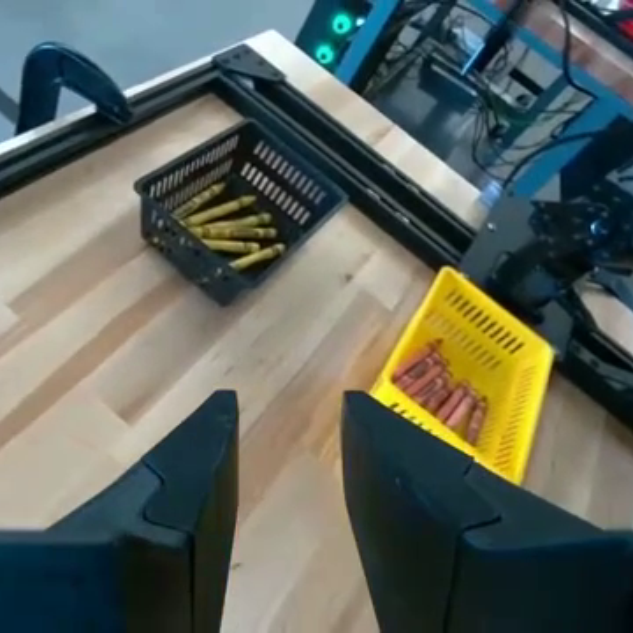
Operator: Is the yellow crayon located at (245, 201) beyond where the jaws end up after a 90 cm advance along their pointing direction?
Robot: Nope.
